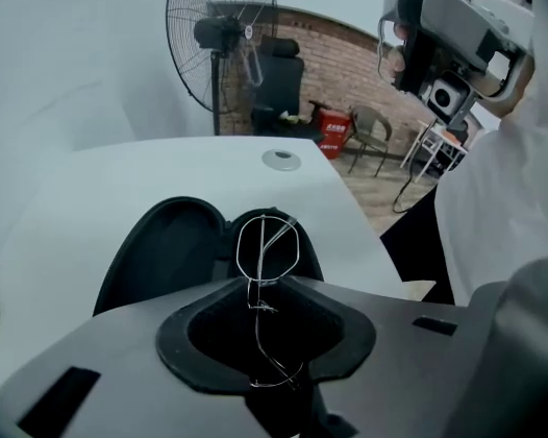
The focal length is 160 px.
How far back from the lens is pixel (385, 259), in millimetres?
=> Its depth is about 177 millimetres.
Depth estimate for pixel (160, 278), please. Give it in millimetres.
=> The camera is 136 millimetres from pixel (160, 278).
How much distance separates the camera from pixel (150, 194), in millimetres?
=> Estimated at 180 millimetres.
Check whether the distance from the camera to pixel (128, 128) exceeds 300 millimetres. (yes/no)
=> Yes.
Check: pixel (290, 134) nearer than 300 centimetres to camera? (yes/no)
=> Yes.
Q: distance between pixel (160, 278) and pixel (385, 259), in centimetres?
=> 25.8 centimetres or so.
